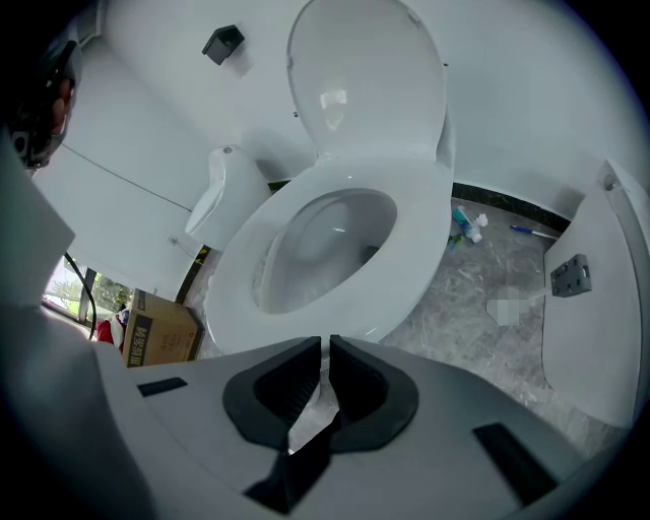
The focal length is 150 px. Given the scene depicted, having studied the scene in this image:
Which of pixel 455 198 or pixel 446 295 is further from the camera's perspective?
pixel 455 198

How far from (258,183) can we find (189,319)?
1.135 metres

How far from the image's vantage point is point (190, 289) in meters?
1.253

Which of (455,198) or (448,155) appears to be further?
(455,198)

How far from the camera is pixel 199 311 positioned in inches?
40.48

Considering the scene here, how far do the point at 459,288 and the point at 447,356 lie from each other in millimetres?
248

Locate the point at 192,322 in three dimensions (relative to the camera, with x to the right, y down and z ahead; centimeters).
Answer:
(-99.3, 46.3, 88.9)

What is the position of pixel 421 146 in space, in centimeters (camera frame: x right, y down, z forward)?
(20.3, -23.9, 24.6)

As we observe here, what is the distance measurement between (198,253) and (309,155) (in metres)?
1.401

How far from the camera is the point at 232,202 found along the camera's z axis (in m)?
0.791

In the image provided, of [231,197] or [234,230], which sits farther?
[234,230]

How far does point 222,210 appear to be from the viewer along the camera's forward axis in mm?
771

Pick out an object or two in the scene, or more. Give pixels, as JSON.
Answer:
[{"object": "lid", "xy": [366, 76]}]

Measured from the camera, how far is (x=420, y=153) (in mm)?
256

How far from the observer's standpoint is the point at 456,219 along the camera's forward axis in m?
0.537

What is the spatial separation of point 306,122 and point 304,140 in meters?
0.530

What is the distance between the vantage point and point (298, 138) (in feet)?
2.446

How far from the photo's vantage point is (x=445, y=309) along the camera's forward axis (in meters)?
0.455
